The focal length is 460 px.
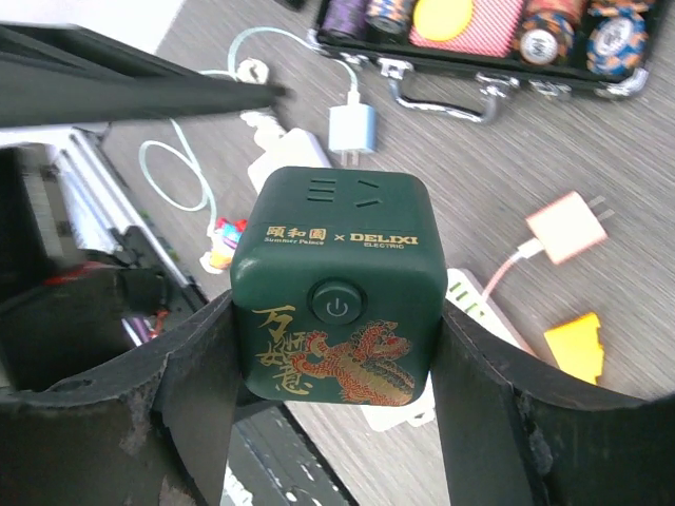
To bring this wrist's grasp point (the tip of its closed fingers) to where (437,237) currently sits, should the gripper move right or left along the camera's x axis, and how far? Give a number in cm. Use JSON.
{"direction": "right", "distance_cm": 2.8}

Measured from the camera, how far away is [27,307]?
13.9 centimetres

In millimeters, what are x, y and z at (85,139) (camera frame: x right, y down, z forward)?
(-379, -171, 692)

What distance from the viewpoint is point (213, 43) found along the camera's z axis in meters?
0.572

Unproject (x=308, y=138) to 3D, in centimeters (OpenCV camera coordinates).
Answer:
(-2.9, -11.7, 46.6)

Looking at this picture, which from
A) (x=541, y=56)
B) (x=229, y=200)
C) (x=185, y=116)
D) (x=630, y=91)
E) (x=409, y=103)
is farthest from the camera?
(x=229, y=200)

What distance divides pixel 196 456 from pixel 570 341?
31.5 cm

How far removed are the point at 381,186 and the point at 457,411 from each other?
0.072 metres

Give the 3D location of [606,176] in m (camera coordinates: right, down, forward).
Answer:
(0.215, -0.061, 0.356)

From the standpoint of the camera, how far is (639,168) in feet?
1.133

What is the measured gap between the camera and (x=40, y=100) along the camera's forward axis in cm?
10.1

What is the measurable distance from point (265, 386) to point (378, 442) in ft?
1.137

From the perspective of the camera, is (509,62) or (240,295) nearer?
(240,295)

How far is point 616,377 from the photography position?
1.142 feet

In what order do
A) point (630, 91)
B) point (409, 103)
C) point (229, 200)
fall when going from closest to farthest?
point (630, 91)
point (409, 103)
point (229, 200)

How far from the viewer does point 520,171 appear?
15.30 inches

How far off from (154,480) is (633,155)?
0.393 m

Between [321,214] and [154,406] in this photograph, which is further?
[321,214]

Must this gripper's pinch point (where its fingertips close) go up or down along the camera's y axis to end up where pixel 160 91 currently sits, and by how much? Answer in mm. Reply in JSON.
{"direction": "up", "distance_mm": 56}

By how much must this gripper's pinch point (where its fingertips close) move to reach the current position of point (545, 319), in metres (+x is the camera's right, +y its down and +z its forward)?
(0.174, 0.039, 0.226)

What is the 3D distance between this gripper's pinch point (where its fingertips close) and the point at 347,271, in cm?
3.7

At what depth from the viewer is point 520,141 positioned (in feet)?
1.278

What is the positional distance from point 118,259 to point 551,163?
0.545 meters

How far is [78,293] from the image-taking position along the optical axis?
15.6 centimetres

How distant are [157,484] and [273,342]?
5.3cm

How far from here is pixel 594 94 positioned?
0.336 m

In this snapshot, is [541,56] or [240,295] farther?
[541,56]
